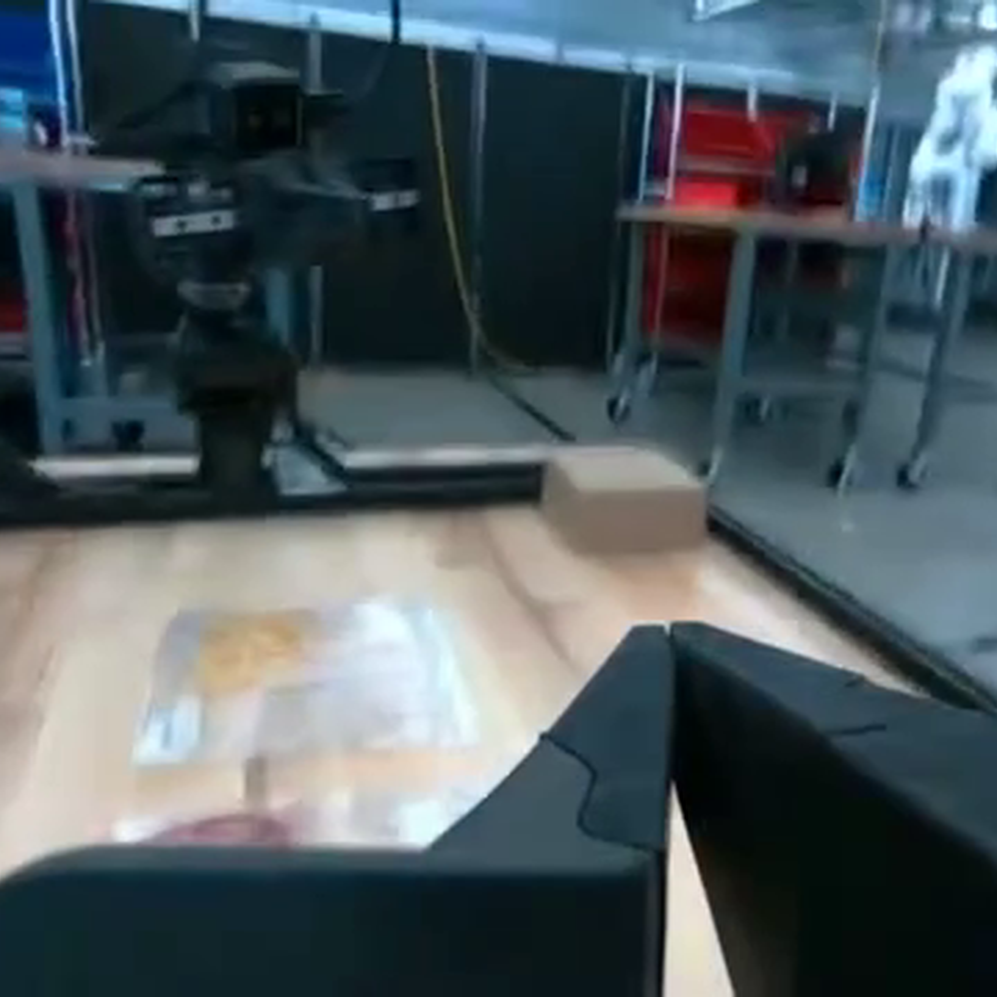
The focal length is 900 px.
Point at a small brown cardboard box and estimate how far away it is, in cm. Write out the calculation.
Pixel: (621, 502)
Edges: (544, 499), (704, 499)
Size in the image = 704 - 544 = 160 px
True size ≈ 13.0 cm
Distance from the camera = focal length * true size / size in the image = 900 * 13.0 / 160 = 73.1 cm
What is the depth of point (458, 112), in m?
3.904
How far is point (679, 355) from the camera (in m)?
3.849
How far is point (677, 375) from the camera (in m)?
4.232
